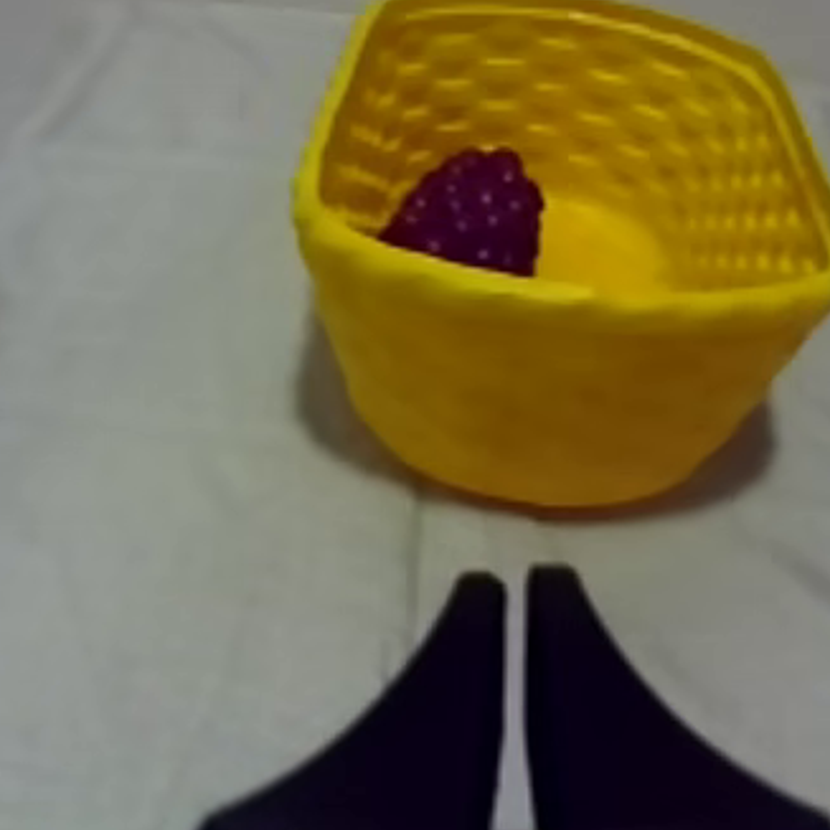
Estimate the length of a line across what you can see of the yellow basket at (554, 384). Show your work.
Actual size ≈ 16.0 cm
Opposite edges: (302, 164), (805, 331)
Size in pixels = √((805 − 302)² + (331 − 164)²) = 530 px
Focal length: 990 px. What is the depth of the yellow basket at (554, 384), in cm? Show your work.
Depth = focal length × actual size ÷ size in pixels = 990 × 16.0 ÷ 530 = 29.9 cm
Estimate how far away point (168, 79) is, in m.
0.512
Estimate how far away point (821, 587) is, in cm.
34.2
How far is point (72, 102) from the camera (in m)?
0.483
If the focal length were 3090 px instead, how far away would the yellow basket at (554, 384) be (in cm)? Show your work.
Depth = focal length × actual size ÷ size in pixels = 3090 × 16.0 ÷ 530 = 93.3 cm
